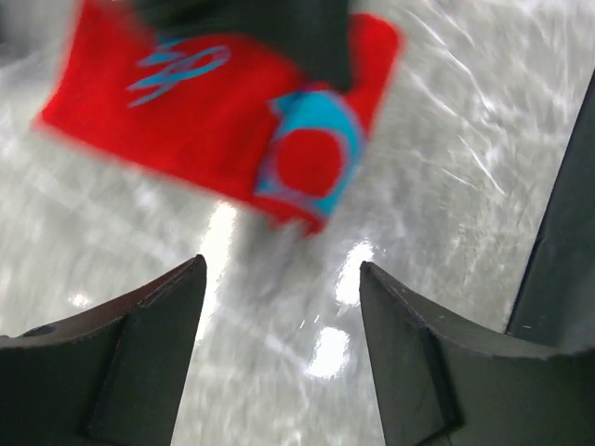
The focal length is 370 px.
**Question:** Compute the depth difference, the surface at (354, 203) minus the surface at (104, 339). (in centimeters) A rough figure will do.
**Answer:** 17 cm

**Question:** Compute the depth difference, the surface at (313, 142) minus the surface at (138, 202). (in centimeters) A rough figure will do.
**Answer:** -4 cm

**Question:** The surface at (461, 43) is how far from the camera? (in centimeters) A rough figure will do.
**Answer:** 24 cm

